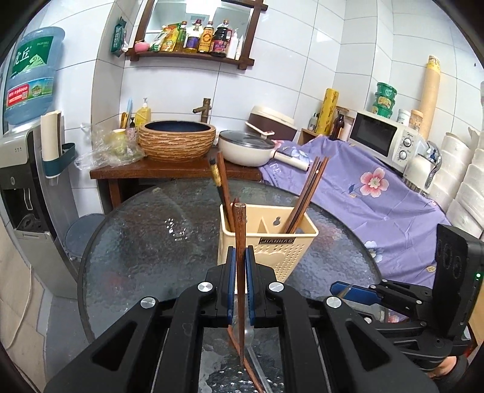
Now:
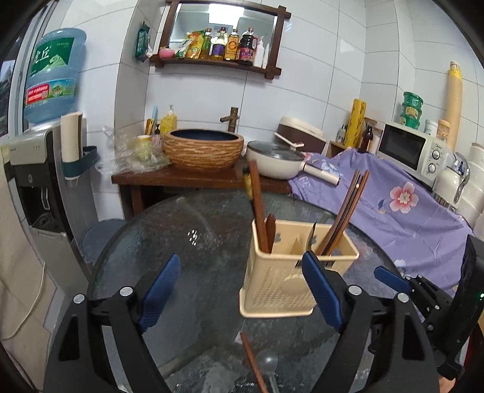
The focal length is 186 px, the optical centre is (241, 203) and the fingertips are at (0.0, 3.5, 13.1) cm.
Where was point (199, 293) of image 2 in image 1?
[179, 275]
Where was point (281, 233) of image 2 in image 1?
[247, 215]
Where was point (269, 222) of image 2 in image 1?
[234, 205]
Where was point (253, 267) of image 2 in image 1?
[222, 245]
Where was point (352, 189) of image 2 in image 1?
[312, 174]
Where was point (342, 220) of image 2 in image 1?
[303, 202]
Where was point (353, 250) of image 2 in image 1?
[313, 228]
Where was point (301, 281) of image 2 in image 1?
[266, 257]
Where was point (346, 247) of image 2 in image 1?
[307, 226]
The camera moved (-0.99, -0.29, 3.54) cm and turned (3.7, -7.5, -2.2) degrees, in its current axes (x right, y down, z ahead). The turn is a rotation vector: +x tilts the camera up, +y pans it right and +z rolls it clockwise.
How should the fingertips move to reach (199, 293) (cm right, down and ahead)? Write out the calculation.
Same point in image 1: (179, 275)
Lens distortion: too large to triangulate
Depth by eye: about 30.0 cm
Right of the camera: about -7.5 cm
Down from the camera: about 16.3 cm
Offset = (right, down, depth) - fingertips = (-7.5, 16.3, 30.0) - (0.0, 3.5, 13.1) = (-7.5, 12.8, 16.9) cm
Would the fingertips close on that exact spot? no
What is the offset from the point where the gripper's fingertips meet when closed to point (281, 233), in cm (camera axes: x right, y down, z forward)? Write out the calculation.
Same point in image 1: (247, 215)
Lens distortion: too large to triangulate
Depth by eye: about 26.3 cm
Right of the camera = (x - centre x) * depth / focal length = (281 - 241) * 26.3 / 186 = 5.7 cm
Down from the camera = (y - centre y) * depth / focal length = (233 - 203) * 26.3 / 186 = 4.2 cm
Offset = (right, down, depth) - fingertips = (5.7, 4.2, 26.3) - (0.0, 3.5, 13.1) = (5.7, 0.7, 13.2) cm
Would the fingertips close on that exact spot? no
